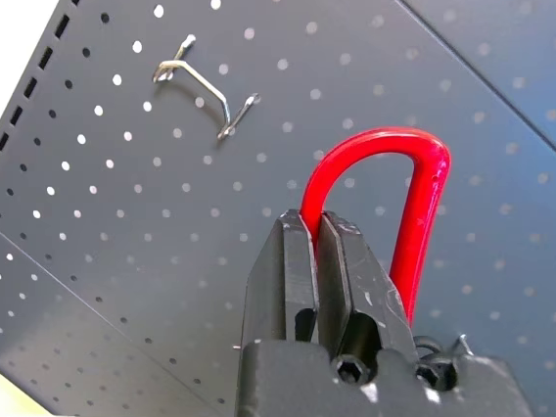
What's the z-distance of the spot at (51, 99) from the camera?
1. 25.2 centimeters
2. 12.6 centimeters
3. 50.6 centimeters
1

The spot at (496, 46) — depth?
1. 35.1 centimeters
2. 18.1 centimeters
2

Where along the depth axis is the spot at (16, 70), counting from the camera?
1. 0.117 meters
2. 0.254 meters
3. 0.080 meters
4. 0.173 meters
2

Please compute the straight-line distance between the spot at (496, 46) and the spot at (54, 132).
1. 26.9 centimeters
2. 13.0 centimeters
1

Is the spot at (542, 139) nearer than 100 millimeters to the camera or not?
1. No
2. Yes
1

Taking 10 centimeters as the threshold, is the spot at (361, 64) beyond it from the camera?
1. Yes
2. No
1

